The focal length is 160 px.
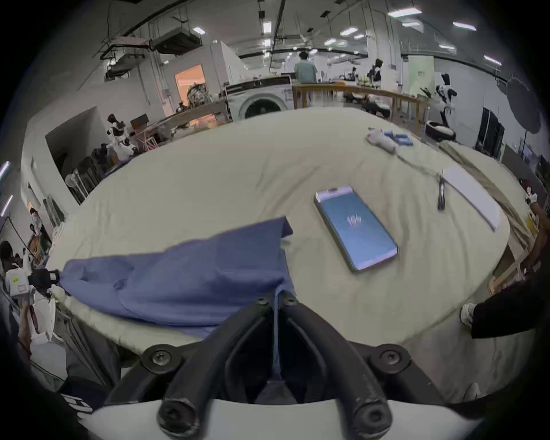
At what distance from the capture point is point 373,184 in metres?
0.276

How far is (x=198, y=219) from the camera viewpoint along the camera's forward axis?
0.947ft

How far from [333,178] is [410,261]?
21.0cm

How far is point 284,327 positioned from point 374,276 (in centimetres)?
14.5

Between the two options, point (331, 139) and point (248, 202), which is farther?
point (331, 139)

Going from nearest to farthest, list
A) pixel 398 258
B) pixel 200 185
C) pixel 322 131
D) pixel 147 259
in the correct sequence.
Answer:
1. pixel 398 258
2. pixel 147 259
3. pixel 200 185
4. pixel 322 131

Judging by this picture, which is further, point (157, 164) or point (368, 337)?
point (157, 164)

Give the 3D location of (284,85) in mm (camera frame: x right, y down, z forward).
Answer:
(84, -1195, 1126)

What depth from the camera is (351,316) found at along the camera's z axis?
0.142 metres

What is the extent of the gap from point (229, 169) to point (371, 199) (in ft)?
1.131

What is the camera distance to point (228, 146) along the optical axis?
552mm

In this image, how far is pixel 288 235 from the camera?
0.227 meters

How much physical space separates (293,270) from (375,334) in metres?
0.124

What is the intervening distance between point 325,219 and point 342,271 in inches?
3.39

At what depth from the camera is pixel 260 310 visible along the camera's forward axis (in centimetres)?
7.9

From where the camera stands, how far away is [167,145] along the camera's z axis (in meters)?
0.897

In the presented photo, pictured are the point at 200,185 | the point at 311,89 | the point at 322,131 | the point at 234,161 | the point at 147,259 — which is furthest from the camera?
the point at 311,89

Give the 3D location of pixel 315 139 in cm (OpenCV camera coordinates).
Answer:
(13.0, -26.0, 47.1)

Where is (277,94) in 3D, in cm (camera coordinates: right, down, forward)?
(2.3, -113.3, 118.5)

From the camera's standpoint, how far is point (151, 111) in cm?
387.6

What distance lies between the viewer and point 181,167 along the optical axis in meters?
0.500

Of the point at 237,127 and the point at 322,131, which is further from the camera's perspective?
the point at 237,127

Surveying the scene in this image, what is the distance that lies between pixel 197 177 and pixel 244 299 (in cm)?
38.4
